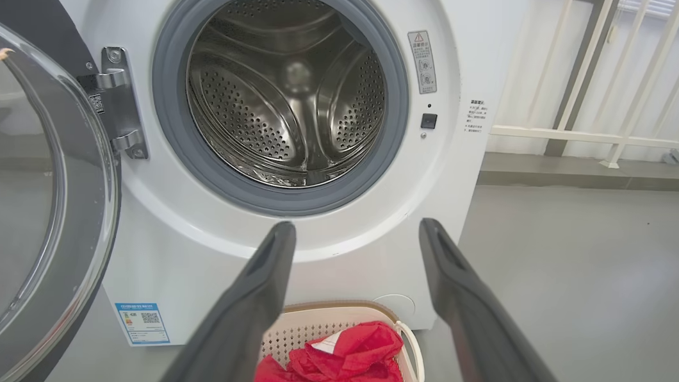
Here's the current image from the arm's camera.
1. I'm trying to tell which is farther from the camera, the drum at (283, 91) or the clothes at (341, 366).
drum
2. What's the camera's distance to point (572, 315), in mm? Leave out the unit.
733
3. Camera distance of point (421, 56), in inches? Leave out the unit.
16.6
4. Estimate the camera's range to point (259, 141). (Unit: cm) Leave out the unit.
82.7
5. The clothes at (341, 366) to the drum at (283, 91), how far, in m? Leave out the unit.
0.609
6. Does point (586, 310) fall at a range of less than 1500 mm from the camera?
Yes.
